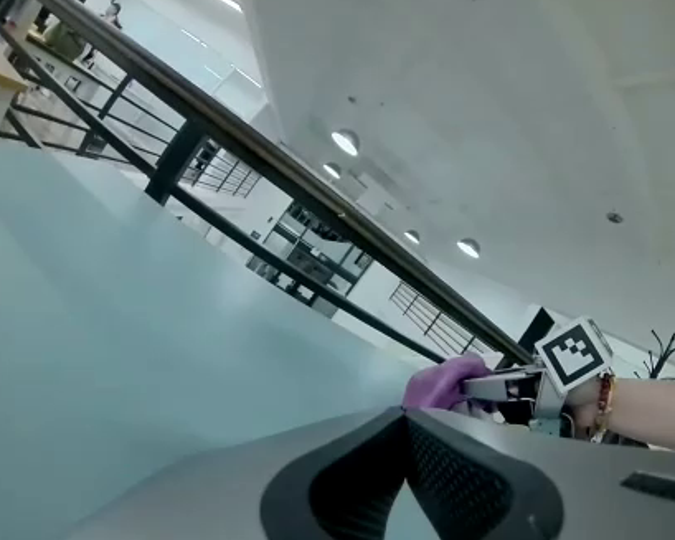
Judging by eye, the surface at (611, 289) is 2.36 meters from the camera.
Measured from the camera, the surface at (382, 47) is 2.66 meters away.
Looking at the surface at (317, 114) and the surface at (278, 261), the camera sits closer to the surface at (278, 261).
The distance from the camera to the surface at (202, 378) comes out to 0.23 meters.
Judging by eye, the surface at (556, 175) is 2.21 meters from the camera.
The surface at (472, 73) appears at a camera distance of 2.18 meters.
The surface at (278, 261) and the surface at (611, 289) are 4.64 meters apart.
